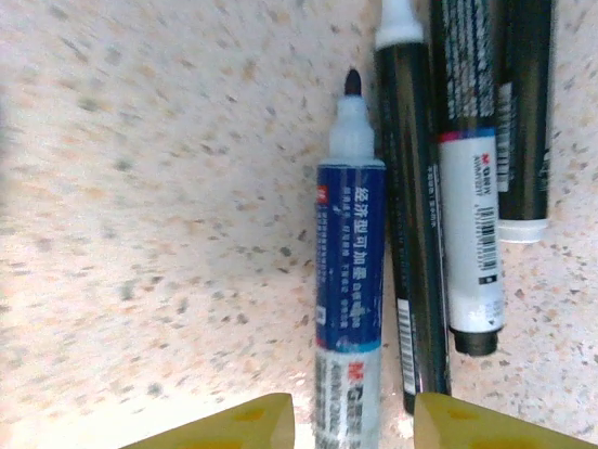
Is the black-ended pen seen at x=401, y=49 to the gripper's left or to its right?

right

Moving forward 3 centimetres along where it's aimed, does the hand stay short of the black-ended pen seen at x=401, y=49?

yes

On the wrist camera, does the arm need to shift up or down to be pointed dead at the black-ended pen seen at x=401, y=49?

up

